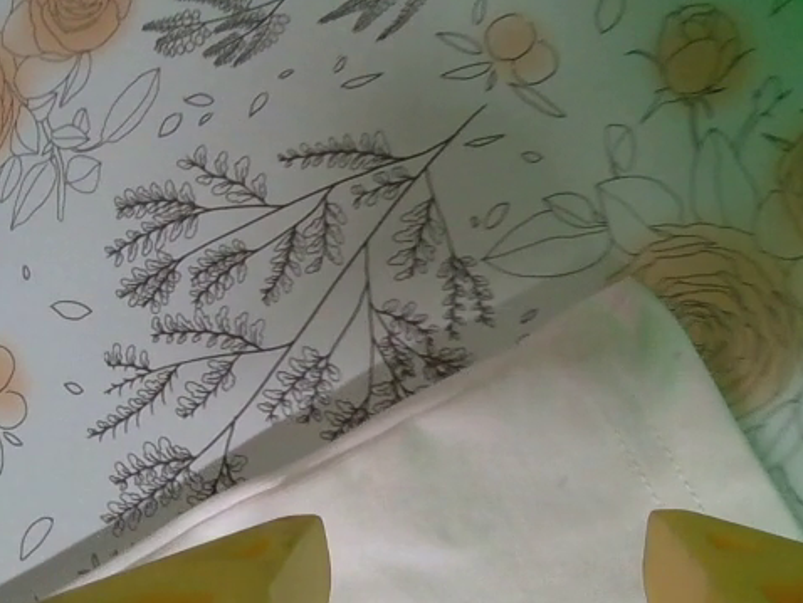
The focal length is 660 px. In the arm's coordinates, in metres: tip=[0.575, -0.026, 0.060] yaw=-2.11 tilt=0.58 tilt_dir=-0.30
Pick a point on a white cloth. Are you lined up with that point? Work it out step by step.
White cloth: at (486, 508)
Spot straight below the gripper: (514, 493)
Gap right in the image: about -0.005 m
Gap up in the image: about -0.003 m
Image right, in the arm's axes = (cos(yaw), sin(yaw)) = (cos(-2.11), sin(-2.11)) = (-0.513, -0.858)
Image up, in the arm's axes = (-sin(yaw), cos(yaw)) = (0.858, -0.513)
Move = gap right * image right + gap up * image up = -0.005 * (-0.513, -0.858) + (-0.003) * (0.858, -0.513) = (0.000, 0.006) m
Goal = tip + move = (0.575, -0.026) + (0.000, 0.006) = (0.575, -0.020) m
Distance to move = sqrt(0.000^2 + 0.006^2) = 0.006 m
Lined up (within 0.02 m)? 0.006 < 0.02, so yes
